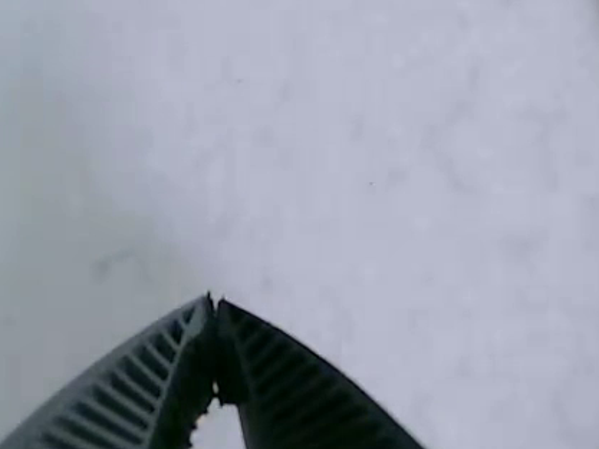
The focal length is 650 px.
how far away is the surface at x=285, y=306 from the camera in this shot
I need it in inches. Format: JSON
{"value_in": 7.2}
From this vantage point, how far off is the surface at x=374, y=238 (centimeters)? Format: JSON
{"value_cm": 18.4}
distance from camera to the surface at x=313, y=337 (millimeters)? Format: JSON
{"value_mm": 181}
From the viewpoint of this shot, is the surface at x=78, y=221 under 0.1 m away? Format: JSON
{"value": false}
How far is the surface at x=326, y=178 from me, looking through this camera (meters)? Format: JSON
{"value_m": 0.190}
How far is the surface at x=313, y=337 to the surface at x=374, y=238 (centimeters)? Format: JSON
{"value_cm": 3.2}
